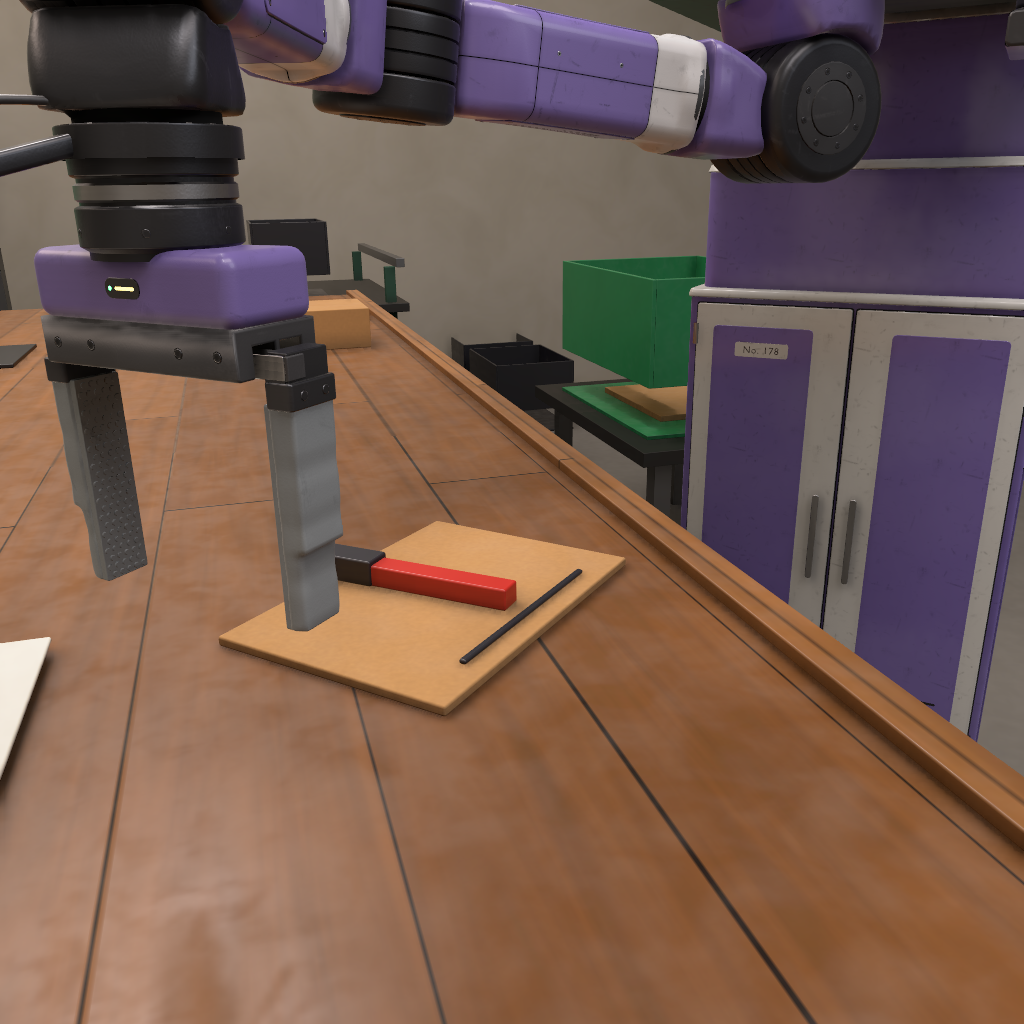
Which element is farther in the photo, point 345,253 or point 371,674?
point 345,253

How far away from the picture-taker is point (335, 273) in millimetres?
4779

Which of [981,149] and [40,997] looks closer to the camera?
[40,997]

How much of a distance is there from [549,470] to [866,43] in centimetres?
52.3

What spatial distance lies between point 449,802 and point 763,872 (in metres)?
0.165

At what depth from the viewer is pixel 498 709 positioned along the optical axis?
59.1cm

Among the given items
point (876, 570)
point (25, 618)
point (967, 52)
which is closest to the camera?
point (25, 618)

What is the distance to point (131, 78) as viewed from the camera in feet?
1.082

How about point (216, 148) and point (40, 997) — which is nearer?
point (216, 148)

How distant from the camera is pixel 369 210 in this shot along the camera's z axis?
186.19 inches

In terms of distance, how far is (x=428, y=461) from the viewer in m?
1.123

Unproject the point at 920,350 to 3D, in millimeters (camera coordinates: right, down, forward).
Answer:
(577, -228, 1312)

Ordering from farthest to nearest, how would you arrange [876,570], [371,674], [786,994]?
[876,570], [371,674], [786,994]

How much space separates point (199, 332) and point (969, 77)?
1215 millimetres

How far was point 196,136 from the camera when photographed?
34.4 cm

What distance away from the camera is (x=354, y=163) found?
15.217ft

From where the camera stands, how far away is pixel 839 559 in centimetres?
146.0

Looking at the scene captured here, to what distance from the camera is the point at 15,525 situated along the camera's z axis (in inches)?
36.60

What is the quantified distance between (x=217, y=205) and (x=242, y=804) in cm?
31.4

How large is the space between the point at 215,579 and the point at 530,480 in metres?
0.383

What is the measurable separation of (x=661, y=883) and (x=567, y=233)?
16.156 ft

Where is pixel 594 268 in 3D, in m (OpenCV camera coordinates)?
(0.241, -0.712, 2.715)

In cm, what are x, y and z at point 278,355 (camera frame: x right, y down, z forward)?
(-8.9, -5.9, 35.2)
